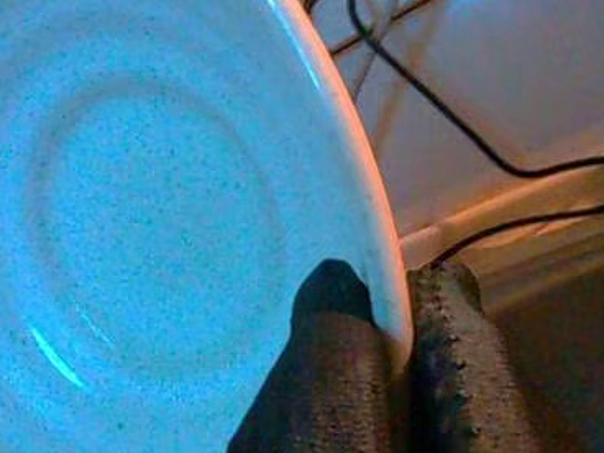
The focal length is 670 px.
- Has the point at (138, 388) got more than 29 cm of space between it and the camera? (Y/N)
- N
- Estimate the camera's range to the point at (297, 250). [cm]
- 12.2 cm
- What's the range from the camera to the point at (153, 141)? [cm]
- 13.9 cm
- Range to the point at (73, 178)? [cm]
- 15.4 cm
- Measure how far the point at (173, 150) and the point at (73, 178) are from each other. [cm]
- 3.2 cm
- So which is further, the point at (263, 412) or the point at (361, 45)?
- The point at (361, 45)
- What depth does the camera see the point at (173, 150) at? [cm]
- 13.7 cm
